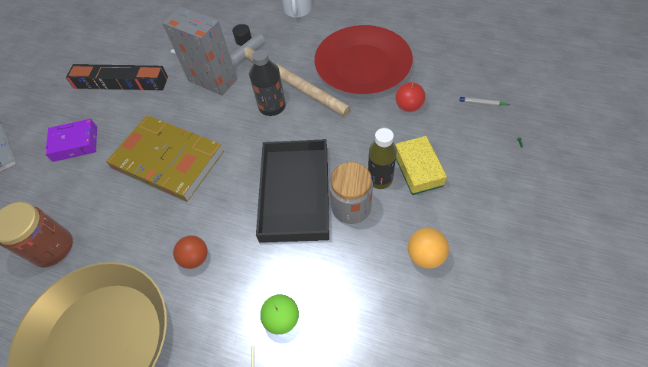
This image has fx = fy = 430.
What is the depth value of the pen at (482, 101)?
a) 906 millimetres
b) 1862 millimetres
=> a)
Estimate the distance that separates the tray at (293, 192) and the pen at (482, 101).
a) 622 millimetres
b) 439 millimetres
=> b)
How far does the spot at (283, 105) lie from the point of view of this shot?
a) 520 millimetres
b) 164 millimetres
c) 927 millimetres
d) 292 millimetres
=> c)
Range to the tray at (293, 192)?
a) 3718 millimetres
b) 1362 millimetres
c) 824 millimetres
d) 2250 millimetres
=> c)
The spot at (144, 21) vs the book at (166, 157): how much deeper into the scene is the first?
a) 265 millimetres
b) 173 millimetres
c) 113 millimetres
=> a)
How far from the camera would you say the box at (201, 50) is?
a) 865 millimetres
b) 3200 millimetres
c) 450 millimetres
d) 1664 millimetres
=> a)
